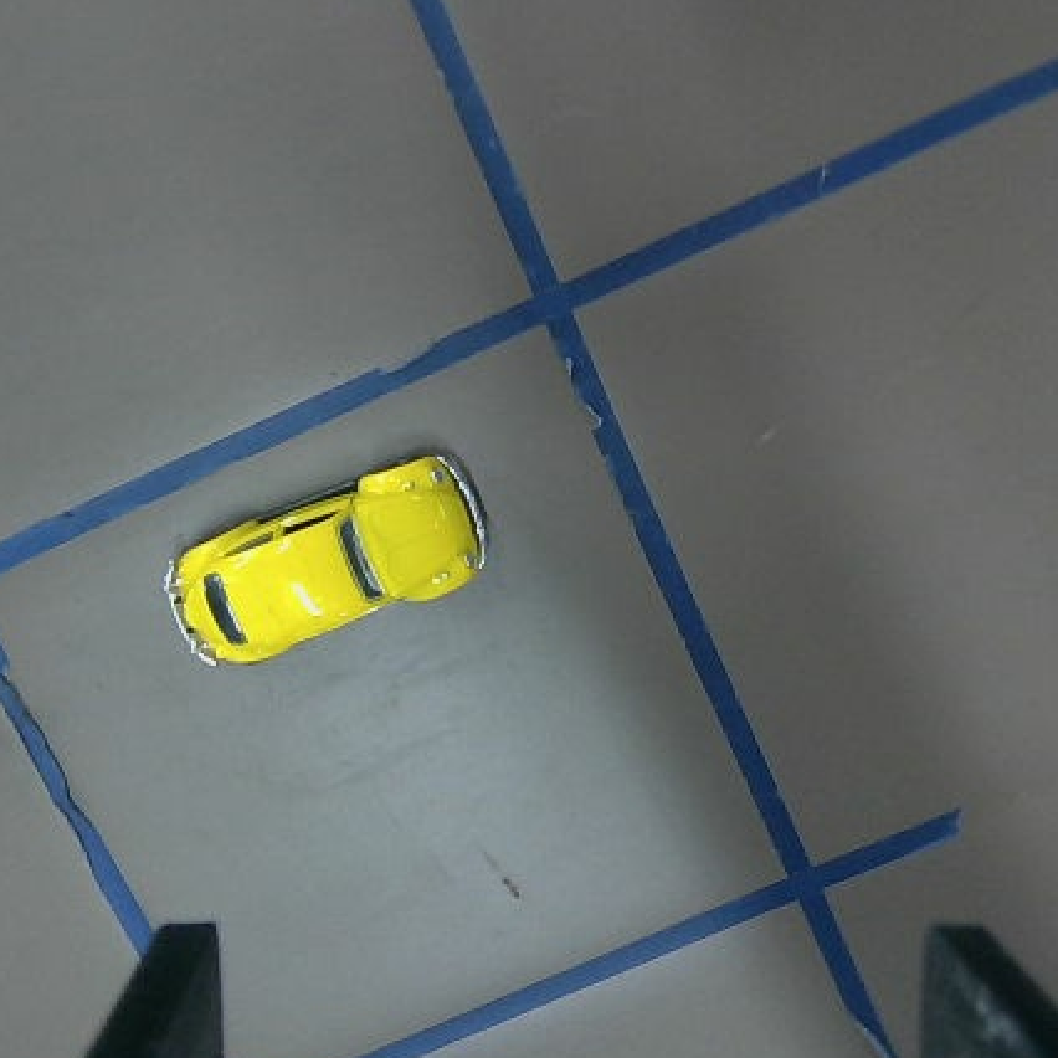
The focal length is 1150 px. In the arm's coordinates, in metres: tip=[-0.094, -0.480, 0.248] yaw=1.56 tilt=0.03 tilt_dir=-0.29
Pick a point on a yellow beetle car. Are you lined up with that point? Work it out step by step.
Yellow beetle car: pixel (286, 577)
Going straight down, the gripper lands at: (519, 590)
Offset right in the picture ≈ -0.078 m
Offset up in the picture ≈ 0.013 m
Picture right, in the arm's axes = (cos(yaw), sin(yaw)) = (cos(1.56), sin(1.56)) = (0.011, 1.000)
Picture up, in the arm's axes = (-sin(yaw), cos(yaw)) = (-1.000, 0.011)
Move = offset right × picture right + offset up × picture up = -0.078 × (0.011, 1.000) + 0.013 × (-1.000, 0.011) = (-0.014, -0.078) m
New position = tip + move = (-0.094, -0.480) + (-0.014, -0.078) = (-0.108, -0.558) m
Length of the move = √((-0.014)² + (-0.078)²) = 0.079 m
Lined up (within 0.02 m)? 0.079 ≥ 0.02, so no
